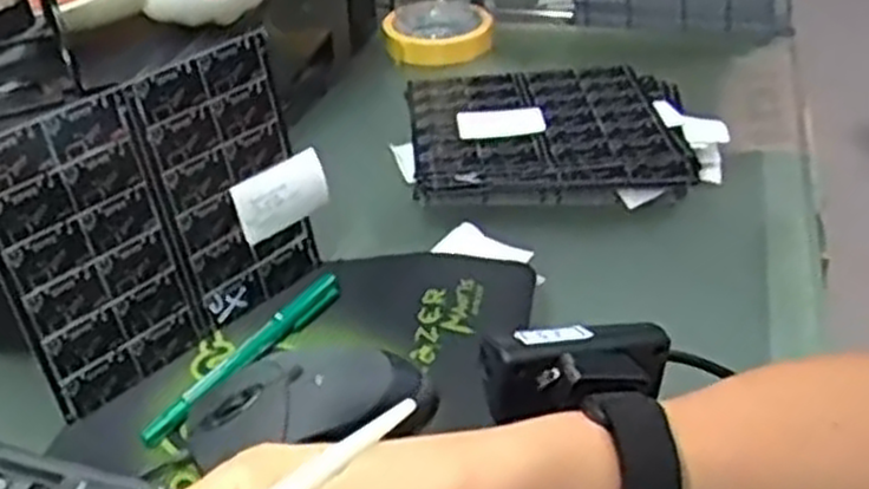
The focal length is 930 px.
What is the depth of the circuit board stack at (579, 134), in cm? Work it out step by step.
Opposite edges: (414, 178), (697, 159)
Physical span parallel to the image plane ≈ 19.6 cm
Span in the image = sqrt((697 - 414)^2 + (178 - 159)^2) = 284 px
Distance = focal length * physical span / span in the image = 930 * 19.6 / 284 = 64.2 cm
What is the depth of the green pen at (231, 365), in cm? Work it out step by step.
Opposite edges: (142, 440), (336, 281)
Physical span parallel to the image plane ≈ 13.1 cm
Span in the image = sqrt((336 - 142)^2 + (440 - 281)^2) = 251 px
Distance = focal length * physical span / span in the image = 930 * 13.1 / 251 = 48.5 cm
